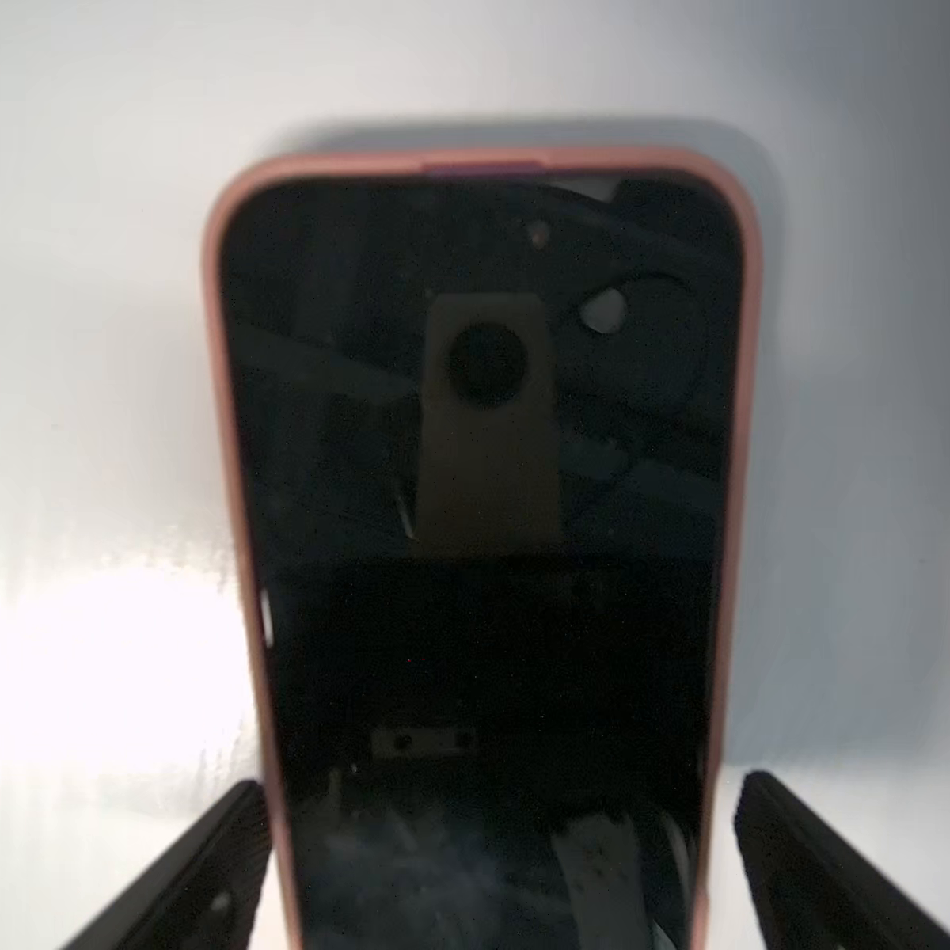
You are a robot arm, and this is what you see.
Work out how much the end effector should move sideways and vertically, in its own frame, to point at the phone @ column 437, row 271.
0.8 cm left and 8.0 cm up
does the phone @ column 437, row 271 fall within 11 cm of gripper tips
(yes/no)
yes
